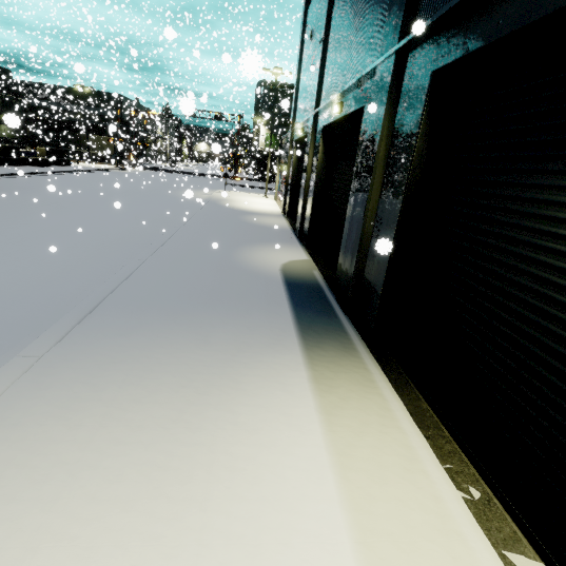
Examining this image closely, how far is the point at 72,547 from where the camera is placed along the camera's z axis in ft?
8.15

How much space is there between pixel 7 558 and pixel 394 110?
7340 mm

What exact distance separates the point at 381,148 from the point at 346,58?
5.37m

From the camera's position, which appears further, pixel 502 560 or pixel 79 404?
pixel 79 404

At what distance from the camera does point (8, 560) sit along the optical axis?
7.78ft

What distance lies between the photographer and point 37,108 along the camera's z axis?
184ft

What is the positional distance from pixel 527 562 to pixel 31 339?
6.86 metres

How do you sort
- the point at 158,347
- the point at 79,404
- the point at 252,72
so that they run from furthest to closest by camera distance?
the point at 158,347 > the point at 79,404 > the point at 252,72

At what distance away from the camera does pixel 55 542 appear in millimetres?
2511

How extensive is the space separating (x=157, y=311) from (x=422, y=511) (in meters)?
5.25

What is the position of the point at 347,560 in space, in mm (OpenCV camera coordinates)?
(510, 2208, 2624)

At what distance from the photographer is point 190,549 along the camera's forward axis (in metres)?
2.57

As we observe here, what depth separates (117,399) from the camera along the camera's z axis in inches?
159

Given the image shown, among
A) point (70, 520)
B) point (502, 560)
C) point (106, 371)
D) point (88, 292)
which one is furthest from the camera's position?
point (88, 292)

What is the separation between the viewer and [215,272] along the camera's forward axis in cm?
910

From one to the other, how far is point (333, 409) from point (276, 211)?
19.5 m

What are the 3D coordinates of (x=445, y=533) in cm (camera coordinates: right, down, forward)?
(144, 223, 293)

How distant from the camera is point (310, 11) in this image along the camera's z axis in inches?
704

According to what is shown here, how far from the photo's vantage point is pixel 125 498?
114 inches

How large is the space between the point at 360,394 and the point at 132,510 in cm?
305

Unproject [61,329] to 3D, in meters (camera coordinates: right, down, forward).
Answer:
(-3.55, 0.75, 5.38)

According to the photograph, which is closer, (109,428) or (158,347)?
(109,428)

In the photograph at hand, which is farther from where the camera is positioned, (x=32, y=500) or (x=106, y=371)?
(x=106, y=371)
